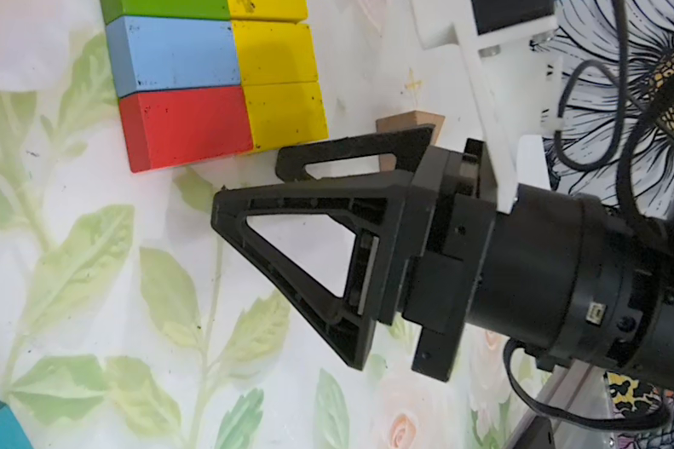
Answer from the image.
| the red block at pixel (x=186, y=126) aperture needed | 29mm |
